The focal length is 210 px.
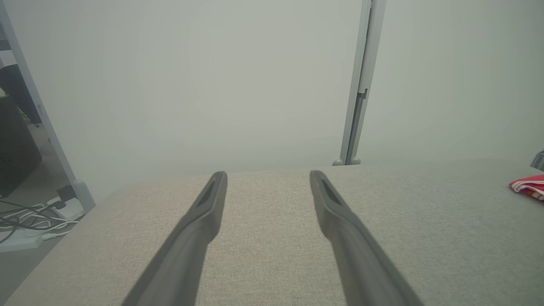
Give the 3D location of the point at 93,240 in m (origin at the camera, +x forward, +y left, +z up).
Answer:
(0.302, 0.270, -0.118)

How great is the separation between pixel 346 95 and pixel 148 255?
70.0cm

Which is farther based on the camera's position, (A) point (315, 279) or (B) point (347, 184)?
(B) point (347, 184)

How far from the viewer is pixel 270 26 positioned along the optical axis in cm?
58.3

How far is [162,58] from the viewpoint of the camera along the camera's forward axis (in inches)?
22.64

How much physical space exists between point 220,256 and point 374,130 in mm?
727

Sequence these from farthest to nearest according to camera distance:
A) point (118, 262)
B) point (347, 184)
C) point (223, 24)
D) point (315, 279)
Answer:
point (223, 24)
point (347, 184)
point (118, 262)
point (315, 279)

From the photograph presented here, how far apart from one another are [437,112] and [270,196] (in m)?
0.785

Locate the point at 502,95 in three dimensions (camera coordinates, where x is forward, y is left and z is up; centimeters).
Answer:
(76.9, -91.2, 26.7)

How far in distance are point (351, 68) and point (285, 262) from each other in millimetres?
644

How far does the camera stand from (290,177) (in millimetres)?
447

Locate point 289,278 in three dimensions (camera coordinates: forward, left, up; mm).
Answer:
(237, -20, -134)

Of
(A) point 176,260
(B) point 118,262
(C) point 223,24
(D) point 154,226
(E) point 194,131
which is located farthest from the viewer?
(E) point 194,131

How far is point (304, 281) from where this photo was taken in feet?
0.766

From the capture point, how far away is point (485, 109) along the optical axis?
78.9 cm

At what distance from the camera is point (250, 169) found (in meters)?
0.767

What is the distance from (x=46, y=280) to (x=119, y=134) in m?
0.505

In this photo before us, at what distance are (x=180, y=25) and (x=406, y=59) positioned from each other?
0.706 metres

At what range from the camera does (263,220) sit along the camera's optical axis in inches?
12.67

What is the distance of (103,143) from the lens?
2.123ft

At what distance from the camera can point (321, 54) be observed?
63.6 centimetres

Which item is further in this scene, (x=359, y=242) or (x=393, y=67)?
(x=393, y=67)

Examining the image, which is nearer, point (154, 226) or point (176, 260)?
point (176, 260)
